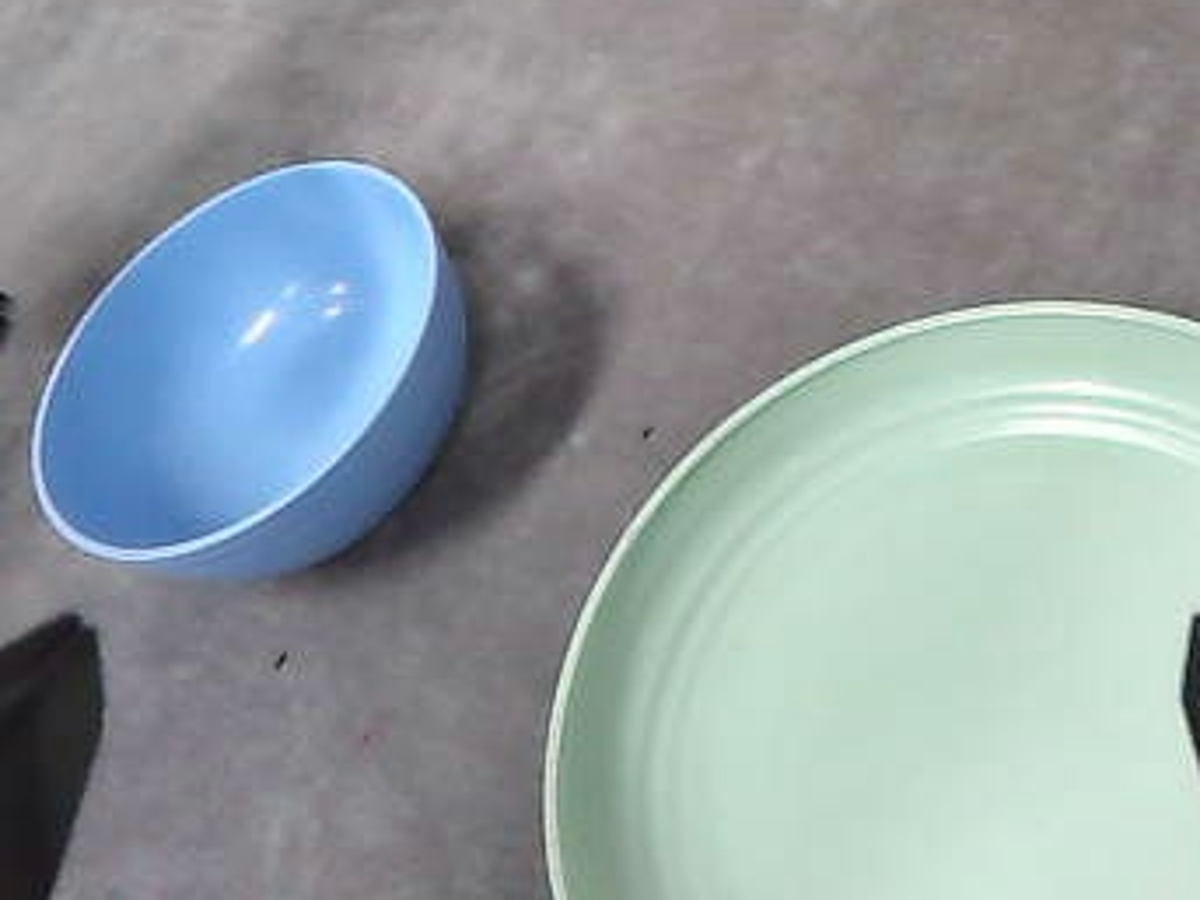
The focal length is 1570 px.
The bowl measures 129 millimeters across.
The depth of the plate is 341 millimeters.
Taking depth into account, the plate at (x=1037, y=709) and the bowl at (x=253, y=362) are 275 millimeters apart.
The depth at the bowl is 505 millimeters.
